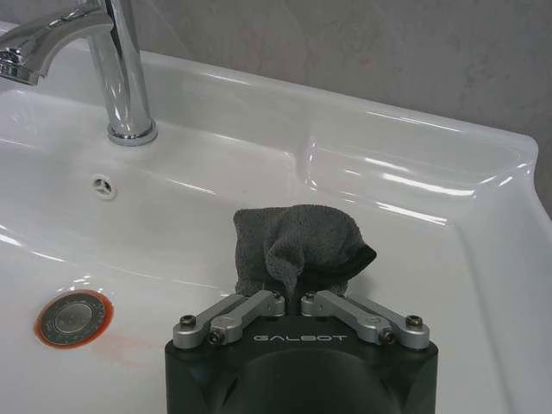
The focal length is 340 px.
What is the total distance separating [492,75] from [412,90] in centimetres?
6.8

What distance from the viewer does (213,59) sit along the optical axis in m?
0.36

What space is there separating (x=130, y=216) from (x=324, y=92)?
0.787 ft

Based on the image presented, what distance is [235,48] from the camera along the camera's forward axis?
350 mm

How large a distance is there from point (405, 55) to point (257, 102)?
0.15 m

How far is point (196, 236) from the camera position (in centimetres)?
34.7

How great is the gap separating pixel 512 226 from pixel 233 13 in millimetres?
331

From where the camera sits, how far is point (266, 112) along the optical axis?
358 millimetres

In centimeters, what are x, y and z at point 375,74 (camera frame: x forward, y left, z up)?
(33.5, -10.3, 13.3)

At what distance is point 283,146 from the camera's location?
37.2cm

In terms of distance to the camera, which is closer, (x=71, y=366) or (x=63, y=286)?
(x=71, y=366)

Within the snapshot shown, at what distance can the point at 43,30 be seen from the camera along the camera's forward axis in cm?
22.6

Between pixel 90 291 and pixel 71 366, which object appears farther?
pixel 90 291

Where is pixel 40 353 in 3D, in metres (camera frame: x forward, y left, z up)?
(0.313, 0.218, -0.137)

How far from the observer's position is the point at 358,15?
0.997ft

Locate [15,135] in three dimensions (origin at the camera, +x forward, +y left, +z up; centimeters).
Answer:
(34.6, 26.6, 7.5)

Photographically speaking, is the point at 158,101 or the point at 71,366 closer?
the point at 71,366

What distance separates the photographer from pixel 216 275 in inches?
13.71

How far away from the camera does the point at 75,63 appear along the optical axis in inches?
13.97

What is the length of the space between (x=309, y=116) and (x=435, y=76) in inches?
4.94

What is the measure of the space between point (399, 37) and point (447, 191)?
158 mm
